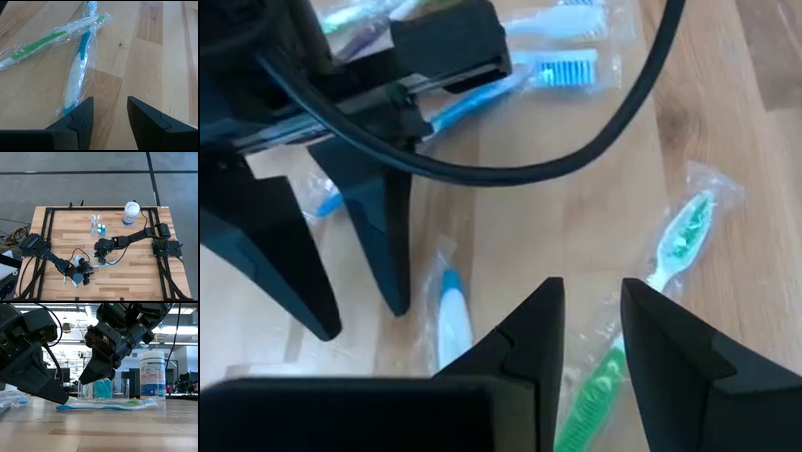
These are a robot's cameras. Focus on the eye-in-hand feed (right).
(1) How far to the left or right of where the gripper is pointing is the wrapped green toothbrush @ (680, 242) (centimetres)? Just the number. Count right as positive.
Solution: +3.6
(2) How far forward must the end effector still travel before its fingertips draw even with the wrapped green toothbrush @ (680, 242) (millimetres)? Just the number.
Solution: 45
